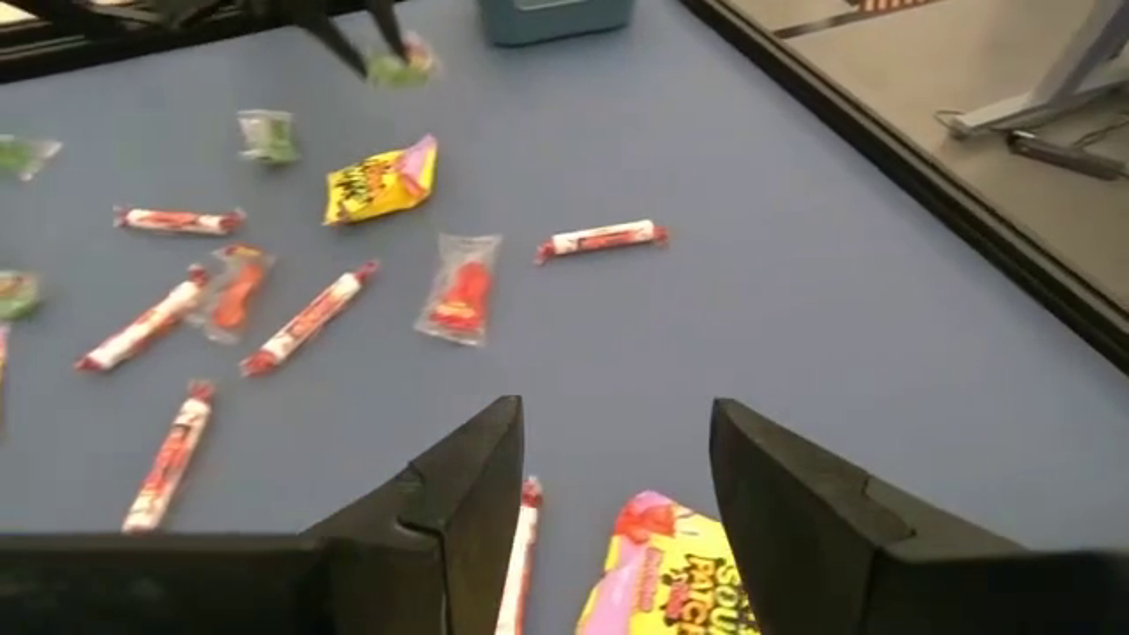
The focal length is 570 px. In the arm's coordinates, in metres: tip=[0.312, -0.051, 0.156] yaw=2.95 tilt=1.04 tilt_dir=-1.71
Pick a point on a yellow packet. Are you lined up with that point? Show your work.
Yellow packet: pixel (680, 574)
Where the gripper would land if lowered vertically: (624, 605)
Gap right in the picture ≈ 0.024 m
Gap up in the picture ≈ 0.011 m
Picture right, in the arm's axes = (cos(yaw), sin(yaw)) = (cos(2.95), sin(2.95)) = (-0.982, 0.190)
Picture up, in the arm's axes = (-sin(yaw), cos(yaw)) = (-0.190, -0.982)
Move = gap right × picture right + gap up × picture up = 0.024 × (-0.982, 0.190) + 0.011 × (-0.190, -0.982) = (-0.026, -0.006) m
Target = tip + move = (0.312, -0.051) + (-0.026, -0.006) = (0.286, -0.057) m
Length of the move = √((-0.026)² + (-0.006)²) = 0.027 m
Lined up (within 0.02 m)? 0.027 ≥ 0.02, so no
